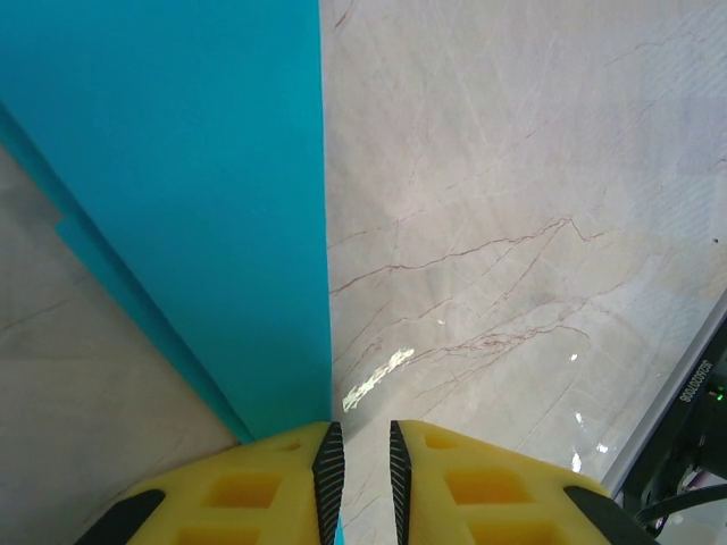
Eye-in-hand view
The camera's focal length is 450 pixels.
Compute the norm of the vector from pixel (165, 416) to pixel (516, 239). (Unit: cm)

Approx. 9.6 cm

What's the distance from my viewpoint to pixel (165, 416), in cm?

Approx. 6.9 cm

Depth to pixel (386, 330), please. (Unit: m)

Approx. 0.097 m

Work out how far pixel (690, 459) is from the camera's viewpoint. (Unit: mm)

Approx. 291 mm

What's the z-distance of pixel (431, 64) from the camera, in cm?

Approx. 8.8 cm

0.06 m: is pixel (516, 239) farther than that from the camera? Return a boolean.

True

